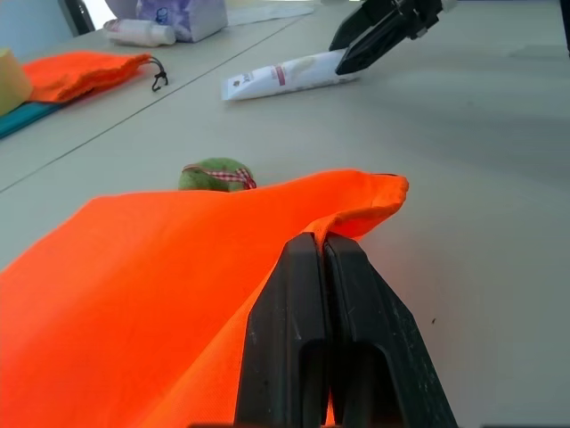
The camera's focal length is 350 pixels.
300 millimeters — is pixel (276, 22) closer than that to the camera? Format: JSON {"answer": false}
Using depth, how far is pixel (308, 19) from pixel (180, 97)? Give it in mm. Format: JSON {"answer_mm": 347}
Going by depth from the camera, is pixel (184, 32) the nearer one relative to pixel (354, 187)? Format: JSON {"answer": false}
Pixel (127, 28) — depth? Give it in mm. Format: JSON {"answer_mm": 556}
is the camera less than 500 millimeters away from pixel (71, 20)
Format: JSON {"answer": false}
